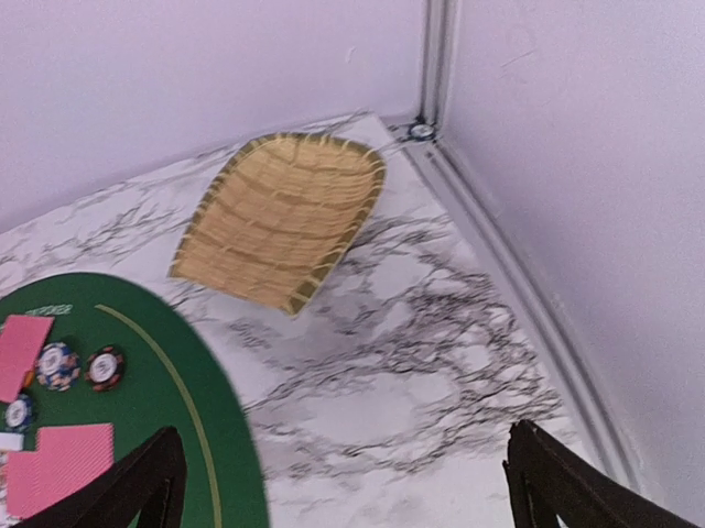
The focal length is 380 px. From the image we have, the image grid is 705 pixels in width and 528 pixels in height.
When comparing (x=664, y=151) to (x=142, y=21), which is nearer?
(x=664, y=151)

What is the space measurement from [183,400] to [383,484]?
16.2 centimetres

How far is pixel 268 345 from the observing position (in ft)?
0.958

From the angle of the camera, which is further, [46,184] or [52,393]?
[46,184]

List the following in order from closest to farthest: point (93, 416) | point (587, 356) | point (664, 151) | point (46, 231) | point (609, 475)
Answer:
point (664, 151) → point (609, 475) → point (93, 416) → point (587, 356) → point (46, 231)

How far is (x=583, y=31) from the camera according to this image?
0.213m

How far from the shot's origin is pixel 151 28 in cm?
31.5

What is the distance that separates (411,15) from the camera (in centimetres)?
38.7

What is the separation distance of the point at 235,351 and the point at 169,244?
14.9cm

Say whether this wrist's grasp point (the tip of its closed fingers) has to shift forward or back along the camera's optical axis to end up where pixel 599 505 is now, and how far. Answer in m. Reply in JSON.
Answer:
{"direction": "back", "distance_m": 0.042}

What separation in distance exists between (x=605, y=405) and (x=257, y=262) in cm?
33.8

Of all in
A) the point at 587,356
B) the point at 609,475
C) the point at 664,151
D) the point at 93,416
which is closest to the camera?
the point at 664,151

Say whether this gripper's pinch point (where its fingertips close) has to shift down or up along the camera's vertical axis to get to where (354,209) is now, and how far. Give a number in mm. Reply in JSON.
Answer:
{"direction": "up", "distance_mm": 99}

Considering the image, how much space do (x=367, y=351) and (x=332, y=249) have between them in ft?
0.285

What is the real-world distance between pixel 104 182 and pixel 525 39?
1.732ft

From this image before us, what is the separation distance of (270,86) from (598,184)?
368 millimetres

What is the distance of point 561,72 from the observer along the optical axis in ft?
0.836

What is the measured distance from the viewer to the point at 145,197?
413mm

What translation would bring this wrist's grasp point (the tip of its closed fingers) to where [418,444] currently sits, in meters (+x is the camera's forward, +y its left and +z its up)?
(0.145, -0.050, -0.075)

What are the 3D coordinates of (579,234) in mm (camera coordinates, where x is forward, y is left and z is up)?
(296, -213, 24)

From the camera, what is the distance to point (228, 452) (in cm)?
23.9

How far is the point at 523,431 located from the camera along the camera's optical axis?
8.7 cm

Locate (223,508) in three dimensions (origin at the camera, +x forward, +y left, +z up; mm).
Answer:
(214, 83, -170)

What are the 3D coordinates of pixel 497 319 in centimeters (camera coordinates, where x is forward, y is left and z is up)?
(29.3, -12.6, -4.8)

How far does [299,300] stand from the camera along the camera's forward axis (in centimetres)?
27.9

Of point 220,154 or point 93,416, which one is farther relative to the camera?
point 220,154

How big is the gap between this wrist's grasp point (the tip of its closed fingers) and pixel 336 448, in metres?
0.167
